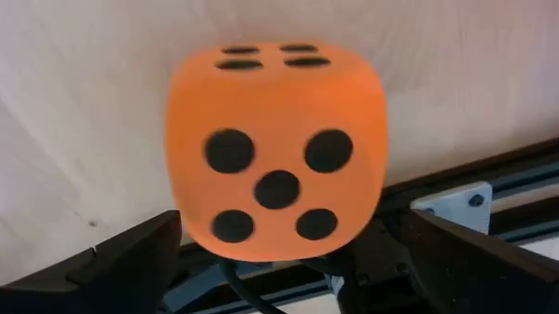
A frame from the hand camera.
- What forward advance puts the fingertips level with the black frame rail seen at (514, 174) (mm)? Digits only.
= 81
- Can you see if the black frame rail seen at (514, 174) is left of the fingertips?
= No.
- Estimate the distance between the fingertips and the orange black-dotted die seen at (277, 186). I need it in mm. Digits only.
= 14
